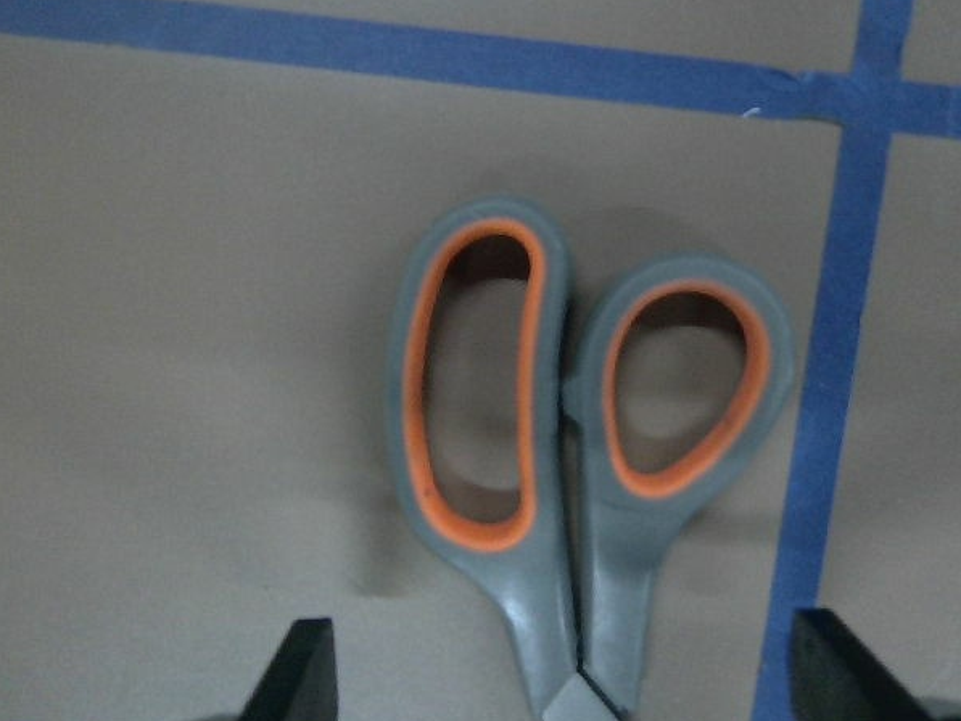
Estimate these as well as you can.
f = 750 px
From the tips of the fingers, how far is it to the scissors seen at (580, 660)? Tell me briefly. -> The scissors seen at (580, 660) is located 9 millimetres from the end effector's fingertips.
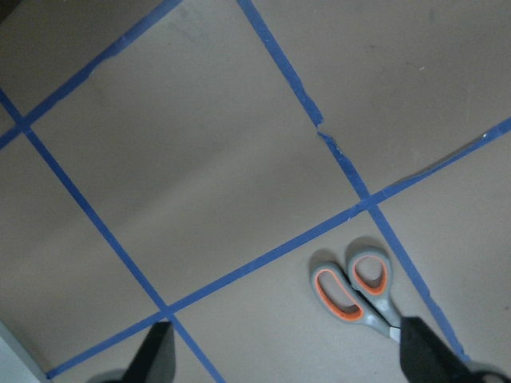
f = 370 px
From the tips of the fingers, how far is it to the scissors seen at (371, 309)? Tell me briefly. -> The scissors seen at (371, 309) is located 226 millimetres from the end effector's fingertips.
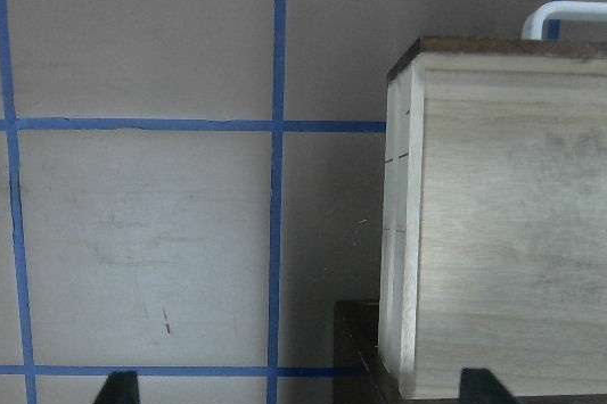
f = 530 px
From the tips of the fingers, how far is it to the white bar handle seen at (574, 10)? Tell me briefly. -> The white bar handle seen at (574, 10) is located 319 millimetres from the end effector's fingertips.
